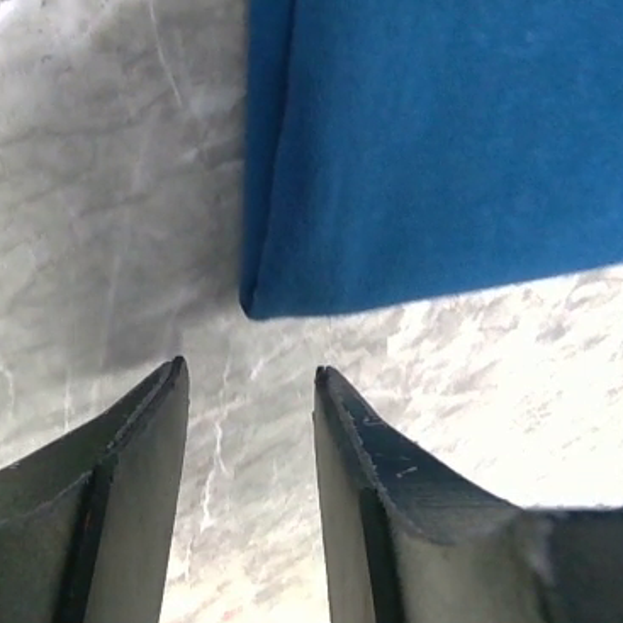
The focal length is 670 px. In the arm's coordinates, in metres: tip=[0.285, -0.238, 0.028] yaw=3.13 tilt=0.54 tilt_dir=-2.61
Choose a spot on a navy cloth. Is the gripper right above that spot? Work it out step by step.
Navy cloth: pixel (513, 84)
Spot straight below the gripper: (220, 336)
Gap right in the picture ≈ 0.066 m
Gap up in the picture ≈ 0.055 m
Picture right, in the arm's axes = (cos(yaw), sin(yaw)) = (cos(3.13), sin(3.13)) = (-1.000, 0.012)
Picture up, in the arm's axes = (-sin(yaw), cos(yaw)) = (-0.012, -1.000)
Move = gap right * picture right + gap up * picture up = 0.066 * (-1.000, 0.012) + 0.055 * (-0.012, -1.000) = (-0.067, -0.054) m
Target = tip + move = (0.285, -0.238) + (-0.067, -0.054) = (0.218, -0.292) m
Distance to move = sqrt((-0.067)^2 + (-0.054)^2) = 0.086 m
Lined up (within 0.02 m)? 0.086 >= 0.02, so no
